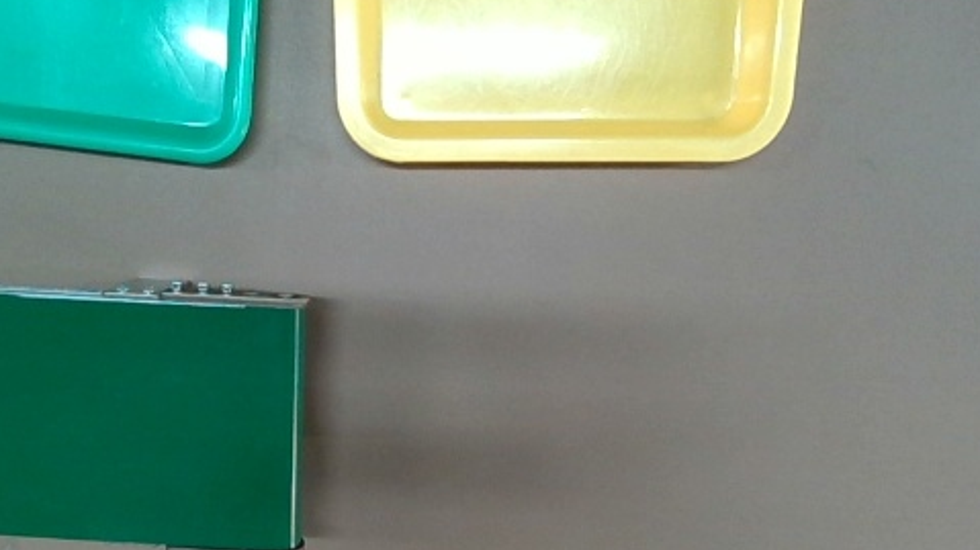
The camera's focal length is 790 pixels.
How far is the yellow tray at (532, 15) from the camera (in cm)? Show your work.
Real size ≈ 26.4 cm
Edge pixels: (336, 16), (798, 16)
Size in pixels = 798 - 336 = 462 px
Depth = focal length × real size / size in pixels = 790 × 26.4 / 462 = 45.1 cm
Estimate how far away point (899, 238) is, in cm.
50.0
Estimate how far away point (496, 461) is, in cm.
53.7
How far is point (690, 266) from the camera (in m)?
0.505
